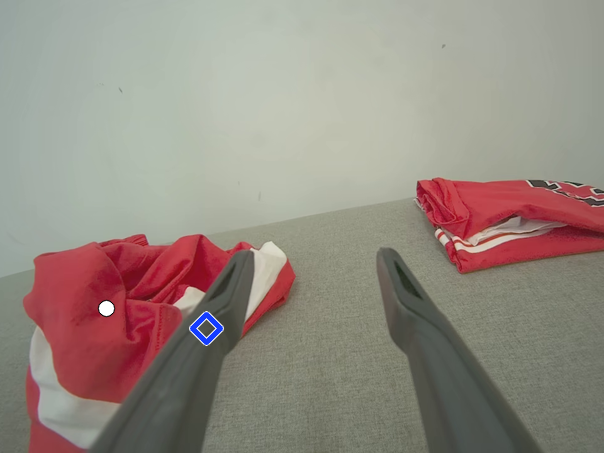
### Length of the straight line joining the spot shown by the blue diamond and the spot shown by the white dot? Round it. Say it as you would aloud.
sixteen centimetres

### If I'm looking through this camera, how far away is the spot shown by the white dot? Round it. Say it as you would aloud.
twenty centimetres

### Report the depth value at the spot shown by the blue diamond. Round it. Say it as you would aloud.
eight centimetres

